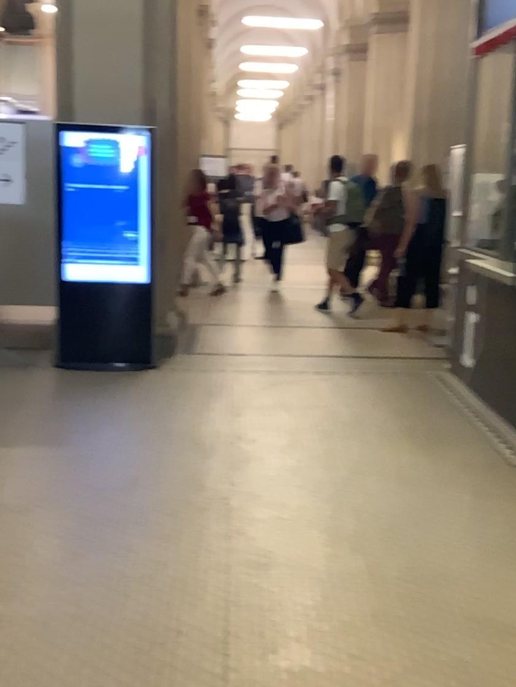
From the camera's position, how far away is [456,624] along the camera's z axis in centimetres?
328

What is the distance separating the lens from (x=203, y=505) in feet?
14.5

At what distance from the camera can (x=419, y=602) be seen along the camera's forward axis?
3.45m

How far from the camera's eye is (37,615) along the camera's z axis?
3285mm

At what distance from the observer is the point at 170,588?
352 centimetres

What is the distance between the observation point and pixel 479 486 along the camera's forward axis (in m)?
4.78
